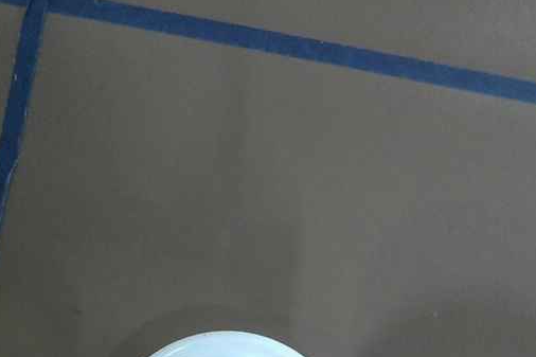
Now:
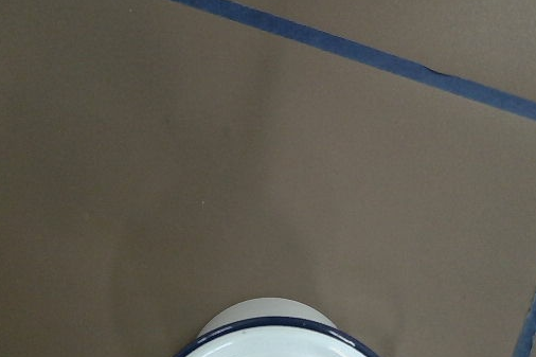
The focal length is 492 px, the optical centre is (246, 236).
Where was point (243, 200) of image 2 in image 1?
[486, 305]
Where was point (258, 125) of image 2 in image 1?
[493, 209]
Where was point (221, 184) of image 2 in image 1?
[458, 289]
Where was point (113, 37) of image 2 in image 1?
[298, 124]
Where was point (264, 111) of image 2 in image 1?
[497, 191]
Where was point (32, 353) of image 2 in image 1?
out of view
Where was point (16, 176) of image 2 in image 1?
[197, 316]
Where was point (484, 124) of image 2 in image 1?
out of view
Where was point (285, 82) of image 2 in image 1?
[518, 151]
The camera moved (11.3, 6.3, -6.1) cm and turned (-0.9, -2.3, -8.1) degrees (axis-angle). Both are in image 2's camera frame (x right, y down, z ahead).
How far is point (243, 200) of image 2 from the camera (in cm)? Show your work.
Match in image 1: (486, 305)
Lens distortion: small
With the camera's turn undone = (486, 305) rotated by (0.9, 2.3, 8.1) degrees = (498, 334)
Parallax in x = 498 − 243 = 255 px
Pixels from centre = 498 − 246 = 252 px
Depth = (focal length × move right − pixels from centre × move ahead) ÷ parallax = (492 × 11.3 − 252 × (-6.1)) ÷ 255 = (5559.6 − (-1537.2)) ÷ 255 = 7096.8 ÷ 255 = 27.8 cm
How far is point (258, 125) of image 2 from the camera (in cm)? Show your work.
Match in image 1: (493, 209)
Lens distortion: small
With the camera's turn undone = (493, 209) rotated by (0.9, 2.3, 8.1) degrees = (520, 238)
Parallax in x = 520 − 258 = 262 px
Pixels from centre = 520 − 246 = 274 px
Depth = (focal length × move right − pixels from centre × move ahead) ÷ parallax = (492 × 11.3 − 274 × (-6.1)) ÷ 262 = (5559.6 − (-1671.4)) ÷ 262 = 7231 ÷ 262 = 27.6 cm
